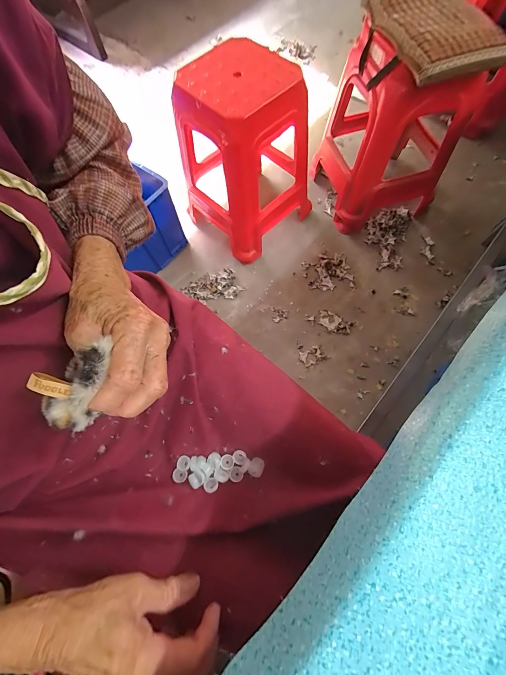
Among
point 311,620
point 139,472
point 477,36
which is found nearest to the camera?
point 311,620

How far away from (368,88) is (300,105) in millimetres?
229

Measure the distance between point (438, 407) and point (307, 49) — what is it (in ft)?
7.163

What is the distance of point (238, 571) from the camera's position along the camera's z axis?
0.285 m

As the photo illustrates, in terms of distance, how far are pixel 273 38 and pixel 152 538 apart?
230.8cm

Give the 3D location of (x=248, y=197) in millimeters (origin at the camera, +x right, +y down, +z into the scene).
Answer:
(-16, -450, 925)

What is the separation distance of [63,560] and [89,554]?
26mm

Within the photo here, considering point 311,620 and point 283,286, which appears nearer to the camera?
point 311,620

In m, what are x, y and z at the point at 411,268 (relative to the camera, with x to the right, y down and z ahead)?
(0.613, -0.268, 1.112)

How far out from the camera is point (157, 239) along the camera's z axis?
3.358 feet

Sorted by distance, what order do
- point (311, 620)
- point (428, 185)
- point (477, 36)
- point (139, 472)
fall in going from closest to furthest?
point (311, 620)
point (139, 472)
point (477, 36)
point (428, 185)

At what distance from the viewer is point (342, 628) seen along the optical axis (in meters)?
0.156

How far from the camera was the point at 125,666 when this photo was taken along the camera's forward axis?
209 mm

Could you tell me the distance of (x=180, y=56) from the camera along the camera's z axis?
1.585 meters

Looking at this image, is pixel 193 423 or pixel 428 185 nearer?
pixel 193 423

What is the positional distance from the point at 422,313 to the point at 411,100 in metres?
0.649

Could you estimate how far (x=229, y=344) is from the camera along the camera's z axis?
0.369 m

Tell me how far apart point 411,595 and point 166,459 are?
0.272 metres

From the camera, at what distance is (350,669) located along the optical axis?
0.150m

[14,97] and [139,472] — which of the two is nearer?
[14,97]

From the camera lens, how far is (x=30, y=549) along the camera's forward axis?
0.898 feet

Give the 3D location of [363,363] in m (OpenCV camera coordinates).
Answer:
(0.379, 0.089, 0.980)

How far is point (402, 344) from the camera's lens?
1.006 metres
